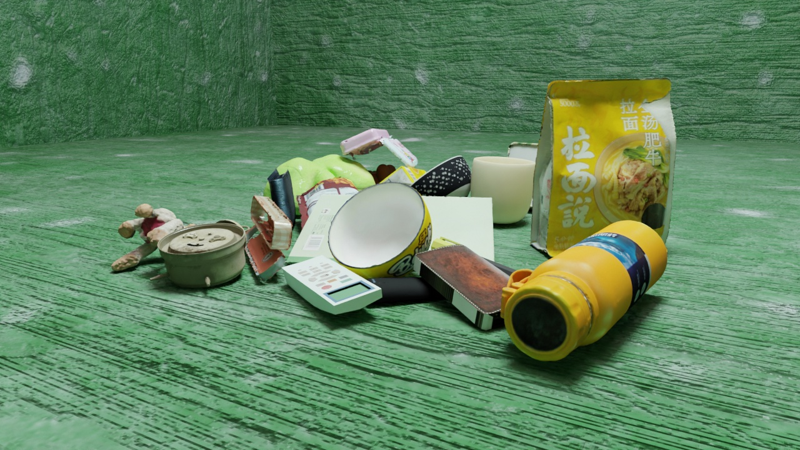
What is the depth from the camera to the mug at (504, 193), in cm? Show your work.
Edge pixels: (503, 156), (503, 224)
Physical size parallel to the image plane ≈ 10.7 cm
Apparent size = 224 − 156 = 68 px
Focal length ≈ 570 px
Distance = focal length × physical size / apparent size = 570 × 10.7 / 68 = 89.7 cm
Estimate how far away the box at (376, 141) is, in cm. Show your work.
Edge pixels: (340, 144), (417, 158)
Physical size parallel to the image plane ≈ 14.9 cm
Apparent size = √((417 − 340)² + (158 − 144)²) = 78 px
Distance = focal length × physical size / apparent size = 570 × 14.9 / 78 = 108.9 cm
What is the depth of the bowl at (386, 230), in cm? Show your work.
Edge pixels: (328, 230), (432, 230)
Physical size parallel to the image plane ≈ 11.7 cm
Apparent size = 432 − 328 = 104 px
Distance = focal length × physical size / apparent size = 570 × 11.7 / 104 = 64.1 cm
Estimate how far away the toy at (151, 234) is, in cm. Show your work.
Edge pixels: (111, 268), (176, 217)
Physical size parallel to the image plane ≈ 10.3 cm
Apparent size = √((176 − 111)² + (268 − 217)²) = 83 px
Distance = focal length × physical size / apparent size = 570 × 10.3 / 83 = 70.7 cm
